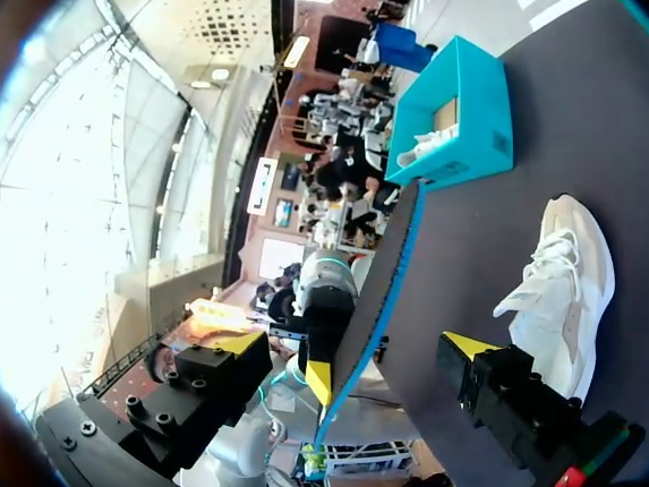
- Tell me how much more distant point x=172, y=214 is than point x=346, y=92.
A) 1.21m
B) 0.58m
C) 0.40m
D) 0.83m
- A) 1.21m
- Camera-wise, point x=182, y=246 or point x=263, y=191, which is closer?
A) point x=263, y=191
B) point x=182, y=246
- B) point x=182, y=246
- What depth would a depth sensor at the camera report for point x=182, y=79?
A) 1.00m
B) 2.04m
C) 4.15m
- C) 4.15m
